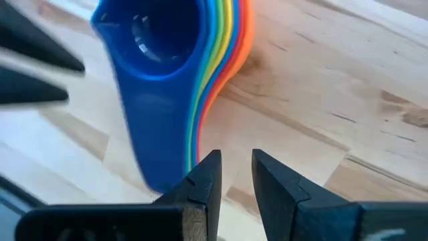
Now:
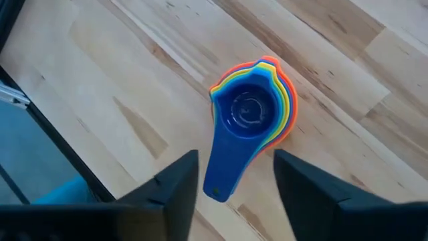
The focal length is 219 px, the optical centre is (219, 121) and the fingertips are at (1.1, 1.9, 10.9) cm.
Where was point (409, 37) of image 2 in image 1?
out of view
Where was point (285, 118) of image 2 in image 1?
[226, 25]
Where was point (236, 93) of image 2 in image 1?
[129, 2]
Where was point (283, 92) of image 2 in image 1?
out of view
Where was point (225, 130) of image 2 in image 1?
[130, 74]
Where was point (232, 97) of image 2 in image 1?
[127, 11]
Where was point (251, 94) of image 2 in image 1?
out of view
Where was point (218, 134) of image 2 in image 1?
[124, 86]
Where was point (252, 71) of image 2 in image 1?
out of view
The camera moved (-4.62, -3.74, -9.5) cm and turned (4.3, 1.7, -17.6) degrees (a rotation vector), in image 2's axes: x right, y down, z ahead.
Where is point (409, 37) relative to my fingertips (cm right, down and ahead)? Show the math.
In image 1: out of view, so can't triangulate
Depth by eye ≈ 21.8 cm
Right of the camera ≈ 19.2 cm
Down from the camera ≈ -8.5 cm
Offset = (right, down, depth) - fingertips = (19.2, -8.5, 21.8) - (1.1, 1.9, 10.9) = (18.1, -10.4, 10.9) cm
Is that point where the fingertips would close? no
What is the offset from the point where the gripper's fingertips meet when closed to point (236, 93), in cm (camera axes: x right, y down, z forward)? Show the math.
In image 1: (129, 2)
Lens distortion: small
Without the rotation = (129, 2) rotated by (-4.3, -1.7, 17.6) degrees = (162, 0)
Disparity in y = 0 - 93 = -93 px
Pixels from centre = 0 - 121 = -121 px
Depth = (focal length · move down - pixels from centre · move ahead) / disparity = (219 · (-3.74) - (-121) · (-9.5)) / (-93) = (-819.06 - 1149.5) / (-93) = -1968.56 / (-93) = 21.2 cm
Right of the camera = (x - centre x) · depth / focal length = (236 - 219) · 21.2 / 219 = 1.6 cm
Down from the camera = (y - centre y) · depth / focal length = (93 - 121) · 21.2 / 219 = -2.7 cm
Offset = (right, down, depth) - fingertips = (1.6, -2.7, 21.2) - (1.1, 1.9, 10.9) = (0.5, -4.6, 10.3) cm
Is that point where the fingertips would close? no
